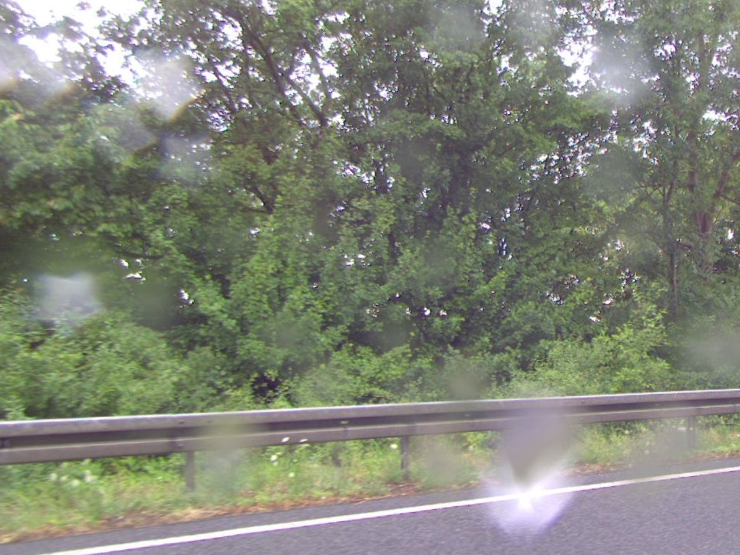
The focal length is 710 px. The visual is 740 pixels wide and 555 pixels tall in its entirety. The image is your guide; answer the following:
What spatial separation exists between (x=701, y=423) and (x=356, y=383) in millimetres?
5698

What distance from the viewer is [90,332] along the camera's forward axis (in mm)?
9047

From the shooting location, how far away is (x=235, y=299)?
32.9 feet

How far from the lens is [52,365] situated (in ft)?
24.6

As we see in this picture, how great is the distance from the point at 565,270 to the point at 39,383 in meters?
9.48

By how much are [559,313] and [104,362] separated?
7240 millimetres

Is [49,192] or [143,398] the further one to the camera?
[49,192]

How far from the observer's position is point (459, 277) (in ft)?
36.5

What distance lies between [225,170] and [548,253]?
5.97 meters

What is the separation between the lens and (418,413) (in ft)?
22.8

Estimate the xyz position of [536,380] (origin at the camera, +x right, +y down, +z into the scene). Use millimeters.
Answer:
(2336, 1390, 9648)

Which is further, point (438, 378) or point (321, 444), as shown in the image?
point (438, 378)

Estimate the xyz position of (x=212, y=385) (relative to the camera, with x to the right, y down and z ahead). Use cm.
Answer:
(-195, 132, 916)

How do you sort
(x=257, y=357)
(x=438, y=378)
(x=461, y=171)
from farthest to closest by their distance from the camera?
(x=461, y=171) > (x=438, y=378) > (x=257, y=357)

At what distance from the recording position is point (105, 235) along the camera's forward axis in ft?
32.9

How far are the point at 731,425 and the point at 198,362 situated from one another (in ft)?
26.0

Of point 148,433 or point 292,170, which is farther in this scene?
point 292,170

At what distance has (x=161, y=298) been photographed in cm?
1317

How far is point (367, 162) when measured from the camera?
11062mm

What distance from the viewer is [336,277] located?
34.4 feet

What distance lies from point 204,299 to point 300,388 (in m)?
1.86

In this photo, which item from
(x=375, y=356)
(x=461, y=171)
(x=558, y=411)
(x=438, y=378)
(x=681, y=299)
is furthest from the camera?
(x=681, y=299)

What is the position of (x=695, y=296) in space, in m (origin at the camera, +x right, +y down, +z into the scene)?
(6.28, 0.34, 12.97)
